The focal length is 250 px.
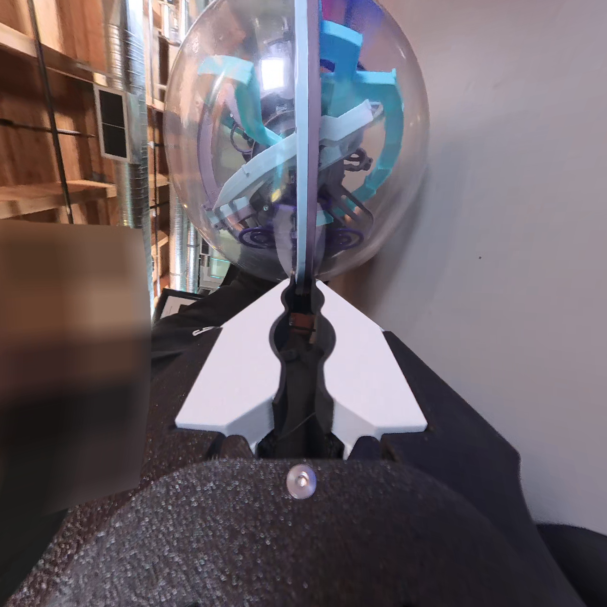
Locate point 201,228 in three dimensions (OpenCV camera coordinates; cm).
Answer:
(-5.9, -4.3, 14.8)

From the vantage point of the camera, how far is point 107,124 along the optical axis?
2834mm

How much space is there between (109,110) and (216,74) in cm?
393.8

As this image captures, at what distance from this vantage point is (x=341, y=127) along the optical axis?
107mm

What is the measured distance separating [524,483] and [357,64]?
0.160 m

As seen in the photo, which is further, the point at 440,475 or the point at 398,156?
the point at 398,156

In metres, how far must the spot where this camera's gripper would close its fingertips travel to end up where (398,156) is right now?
0.079

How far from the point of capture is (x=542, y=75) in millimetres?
98

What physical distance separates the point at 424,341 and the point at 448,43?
195 mm

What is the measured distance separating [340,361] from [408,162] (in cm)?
11.0

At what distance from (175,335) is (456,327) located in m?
0.368

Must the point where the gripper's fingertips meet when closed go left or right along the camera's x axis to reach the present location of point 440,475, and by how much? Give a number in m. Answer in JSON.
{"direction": "right", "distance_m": 0.029}

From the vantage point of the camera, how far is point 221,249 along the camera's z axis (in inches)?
5.91

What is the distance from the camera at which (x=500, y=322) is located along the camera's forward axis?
97 millimetres

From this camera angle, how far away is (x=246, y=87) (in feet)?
0.344

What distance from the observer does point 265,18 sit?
0.100m

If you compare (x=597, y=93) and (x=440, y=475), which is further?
(x=597, y=93)

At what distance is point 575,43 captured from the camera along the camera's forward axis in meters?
0.088

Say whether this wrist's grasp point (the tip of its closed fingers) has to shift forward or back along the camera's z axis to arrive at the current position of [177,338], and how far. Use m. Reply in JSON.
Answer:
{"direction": "forward", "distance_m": 0.218}

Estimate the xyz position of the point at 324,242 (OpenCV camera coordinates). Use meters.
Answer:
(0.011, -0.032, 0.136)

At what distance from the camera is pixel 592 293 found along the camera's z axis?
7.2cm

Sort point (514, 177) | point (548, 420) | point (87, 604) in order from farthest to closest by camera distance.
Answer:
point (514, 177), point (548, 420), point (87, 604)

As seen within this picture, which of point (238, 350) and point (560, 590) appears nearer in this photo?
point (560, 590)

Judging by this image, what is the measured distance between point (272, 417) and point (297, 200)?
0.086m

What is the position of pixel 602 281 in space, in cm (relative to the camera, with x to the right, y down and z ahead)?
(8.2, -0.6, 7.0)

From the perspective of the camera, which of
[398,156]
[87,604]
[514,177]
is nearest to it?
[87,604]

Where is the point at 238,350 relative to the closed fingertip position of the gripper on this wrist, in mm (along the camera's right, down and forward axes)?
(-22, 30, -67)
